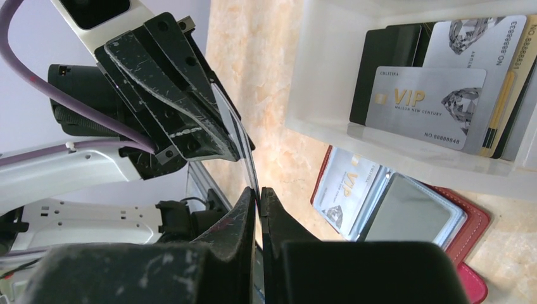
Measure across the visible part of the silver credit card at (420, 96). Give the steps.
True size ≈ 8.3 cm
Endpoints: (373, 85), (474, 110)
Size in the image = sqrt((474 - 373)^2 + (110 - 85)^2) = 104 px
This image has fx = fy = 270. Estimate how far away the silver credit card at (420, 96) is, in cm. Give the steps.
Distance from the camera = focal length * true size / size in the image = 270 * 8.3 / 104 = 21.5 cm
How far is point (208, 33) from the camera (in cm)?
68.0
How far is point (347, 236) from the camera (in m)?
0.282
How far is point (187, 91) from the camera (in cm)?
18.4
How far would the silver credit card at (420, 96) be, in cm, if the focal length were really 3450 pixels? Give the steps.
Distance from the camera = focal length * true size / size in the image = 3450 * 8.3 / 104 = 275.3 cm
